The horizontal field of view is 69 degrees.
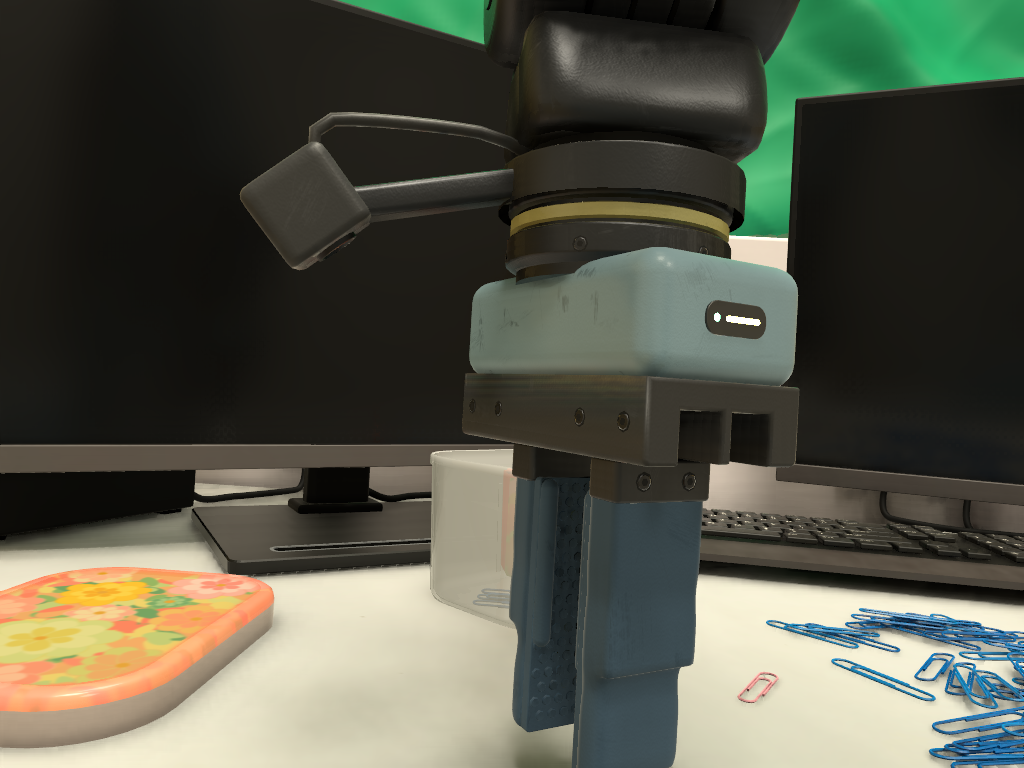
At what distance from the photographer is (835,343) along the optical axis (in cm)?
61.7

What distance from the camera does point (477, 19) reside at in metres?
0.863

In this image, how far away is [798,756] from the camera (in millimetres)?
246

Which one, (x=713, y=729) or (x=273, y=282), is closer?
(x=713, y=729)

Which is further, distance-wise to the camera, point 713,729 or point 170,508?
point 170,508

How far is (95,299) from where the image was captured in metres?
0.447

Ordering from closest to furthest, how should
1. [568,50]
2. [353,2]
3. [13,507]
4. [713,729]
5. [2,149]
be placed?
[568,50] < [713,729] < [2,149] < [13,507] < [353,2]

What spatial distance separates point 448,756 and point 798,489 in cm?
60.3

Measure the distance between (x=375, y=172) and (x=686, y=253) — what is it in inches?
15.82

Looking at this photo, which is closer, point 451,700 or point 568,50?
point 568,50

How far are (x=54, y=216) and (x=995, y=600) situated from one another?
62.4 cm

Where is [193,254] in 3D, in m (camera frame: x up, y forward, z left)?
(0.082, 0.472, 0.203)

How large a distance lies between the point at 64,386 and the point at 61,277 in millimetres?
64

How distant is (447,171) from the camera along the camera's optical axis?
0.554 m

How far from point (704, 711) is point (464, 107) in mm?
446

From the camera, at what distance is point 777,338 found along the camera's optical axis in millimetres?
180

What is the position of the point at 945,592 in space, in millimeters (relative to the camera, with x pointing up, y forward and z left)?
(-137, 487, -285)

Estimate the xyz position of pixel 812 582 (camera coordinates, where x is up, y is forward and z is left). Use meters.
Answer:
(-0.132, 0.494, -0.200)

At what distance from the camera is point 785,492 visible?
75.1 centimetres

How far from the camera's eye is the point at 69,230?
43.8cm

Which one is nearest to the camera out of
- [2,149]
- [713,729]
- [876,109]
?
[713,729]

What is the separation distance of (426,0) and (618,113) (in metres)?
0.795

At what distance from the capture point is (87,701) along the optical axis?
0.229 meters
